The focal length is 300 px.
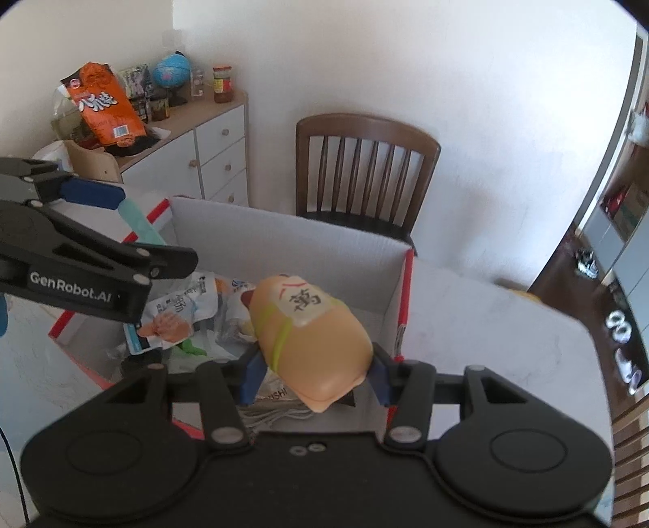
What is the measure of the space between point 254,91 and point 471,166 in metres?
0.785

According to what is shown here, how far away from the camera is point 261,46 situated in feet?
2.525

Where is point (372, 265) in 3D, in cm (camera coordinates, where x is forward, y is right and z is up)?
(30.3, 5.5, 1.3)

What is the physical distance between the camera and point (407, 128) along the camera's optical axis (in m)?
0.808

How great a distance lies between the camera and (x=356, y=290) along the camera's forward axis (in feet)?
1.097

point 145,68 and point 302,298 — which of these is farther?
point 145,68

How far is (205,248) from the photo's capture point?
348 mm

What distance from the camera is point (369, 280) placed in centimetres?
31.9

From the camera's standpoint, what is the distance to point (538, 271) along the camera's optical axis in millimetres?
1018

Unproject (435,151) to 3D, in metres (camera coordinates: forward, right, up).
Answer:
(0.807, 0.354, 0.383)

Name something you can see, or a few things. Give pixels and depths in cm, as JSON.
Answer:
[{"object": "stick", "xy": [140, 223], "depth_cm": 17.9}, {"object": "tan squishy toy", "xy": [310, 331], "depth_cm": 11.4}, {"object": "box", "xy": [284, 240], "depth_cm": 31.1}, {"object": "white table", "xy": [487, 321], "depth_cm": 35.9}]

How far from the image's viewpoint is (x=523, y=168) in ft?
2.577

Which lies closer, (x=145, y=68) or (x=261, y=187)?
(x=145, y=68)

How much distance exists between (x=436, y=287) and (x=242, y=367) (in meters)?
0.350

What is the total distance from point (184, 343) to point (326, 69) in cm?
90.1

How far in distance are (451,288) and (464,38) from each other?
0.759 meters

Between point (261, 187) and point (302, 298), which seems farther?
point (261, 187)

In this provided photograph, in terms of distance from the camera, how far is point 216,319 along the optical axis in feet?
0.892
